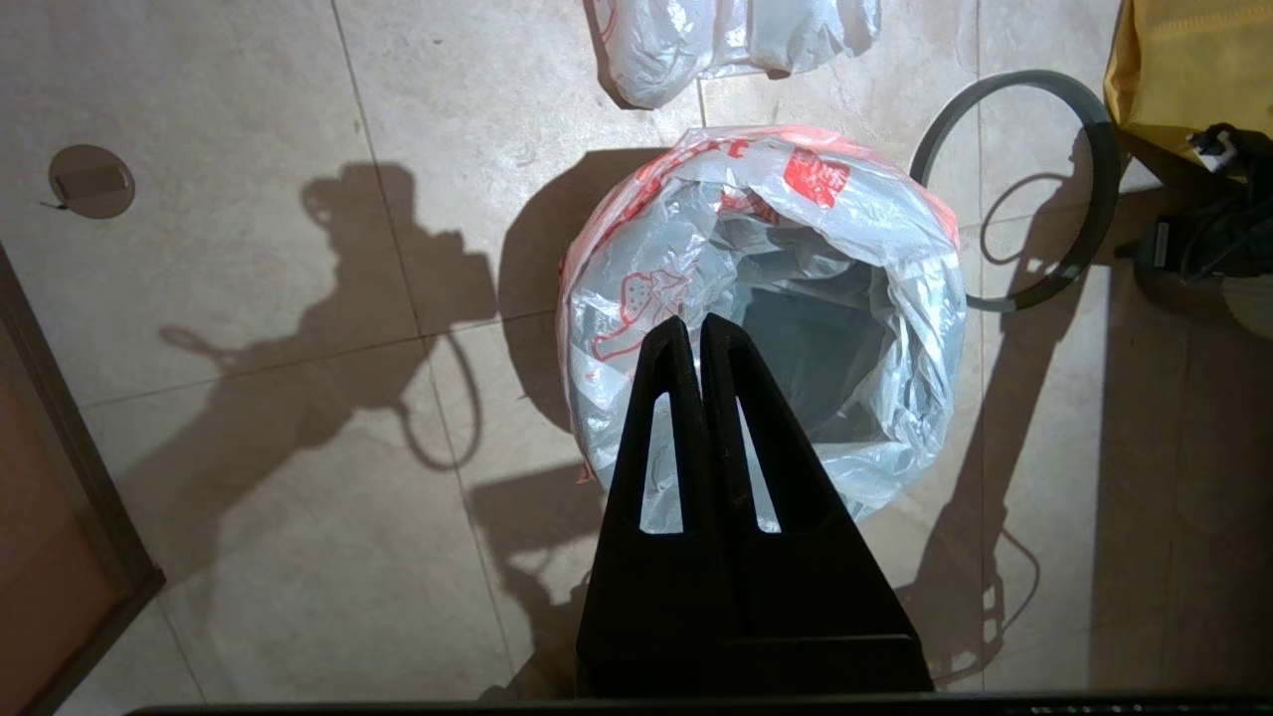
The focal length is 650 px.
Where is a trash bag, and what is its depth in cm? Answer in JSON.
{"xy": [673, 41], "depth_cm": 51.5}
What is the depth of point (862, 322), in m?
0.443
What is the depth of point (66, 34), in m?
0.531
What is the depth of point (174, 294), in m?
0.591
